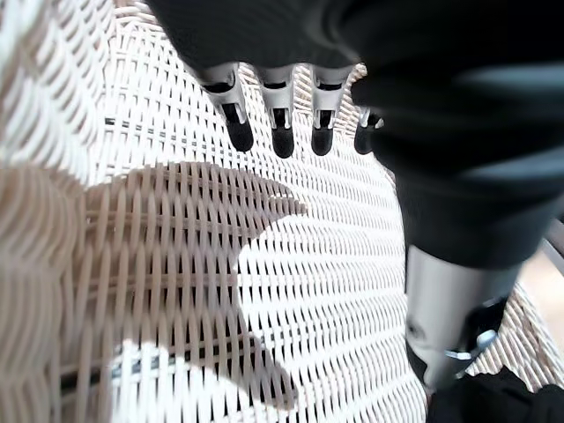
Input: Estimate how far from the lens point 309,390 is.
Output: 5.3 in
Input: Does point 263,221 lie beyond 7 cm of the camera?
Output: Yes
